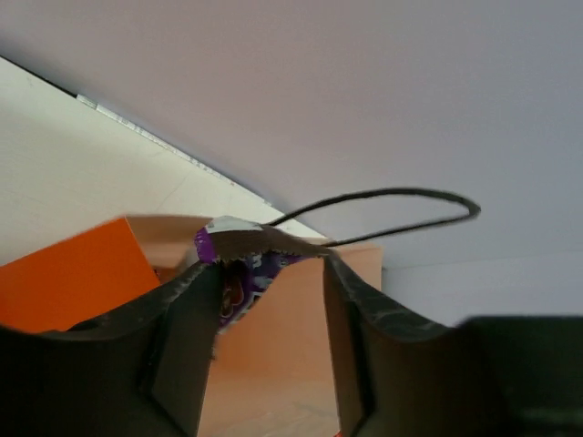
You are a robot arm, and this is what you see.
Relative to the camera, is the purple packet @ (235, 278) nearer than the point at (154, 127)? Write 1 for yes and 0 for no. 1
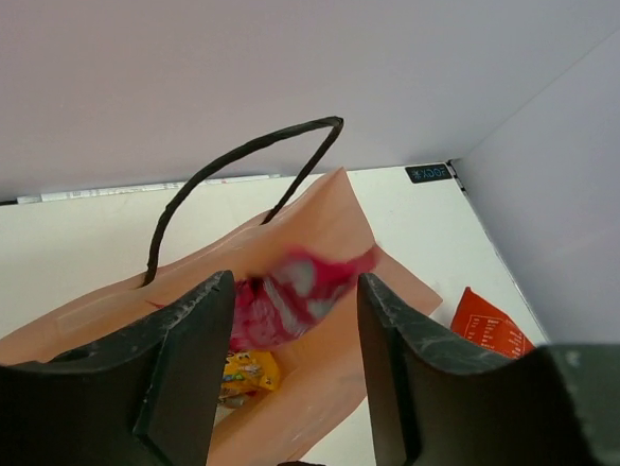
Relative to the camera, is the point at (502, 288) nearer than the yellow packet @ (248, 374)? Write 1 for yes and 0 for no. 0
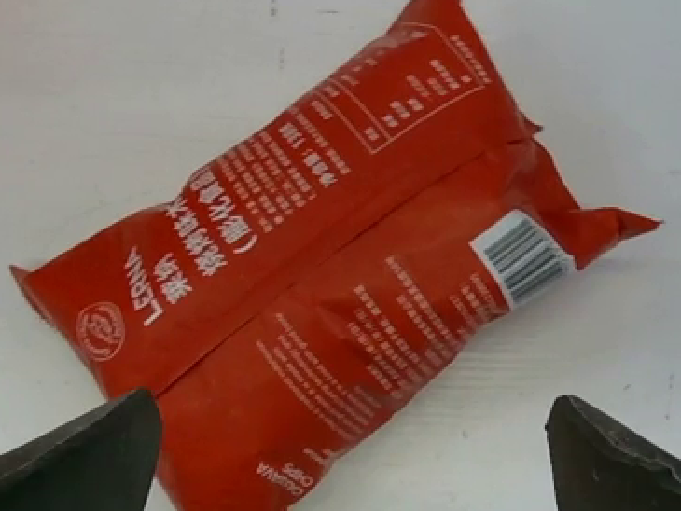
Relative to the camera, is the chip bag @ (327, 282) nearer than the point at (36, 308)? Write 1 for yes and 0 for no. 1
